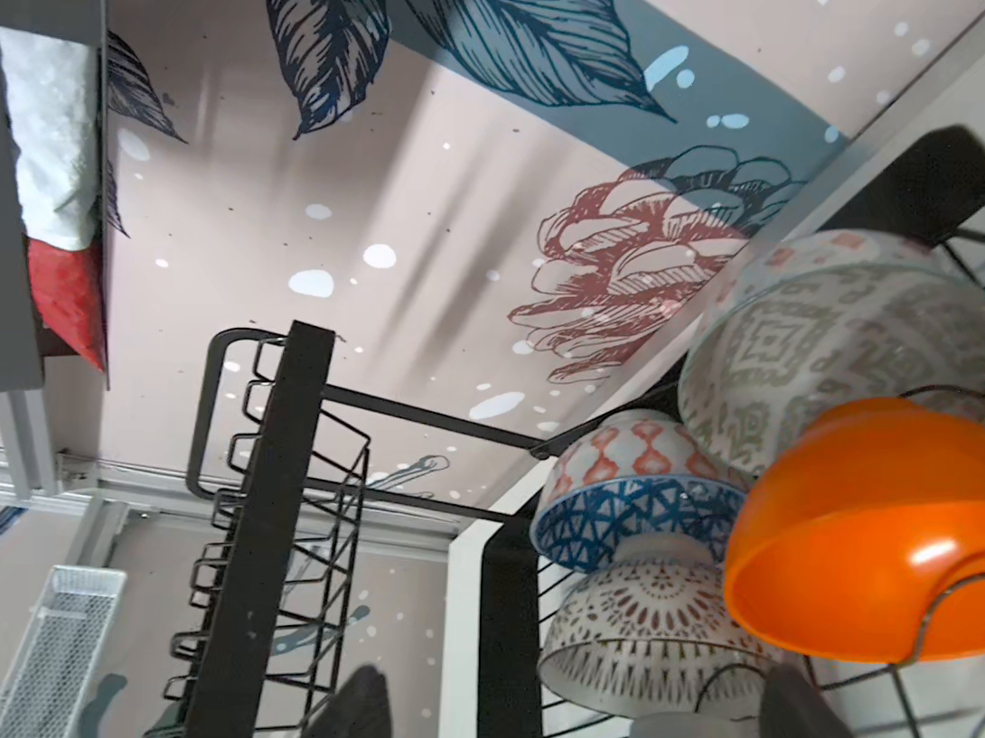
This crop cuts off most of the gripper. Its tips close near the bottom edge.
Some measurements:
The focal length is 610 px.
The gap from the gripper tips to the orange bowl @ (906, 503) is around 0.10 m.
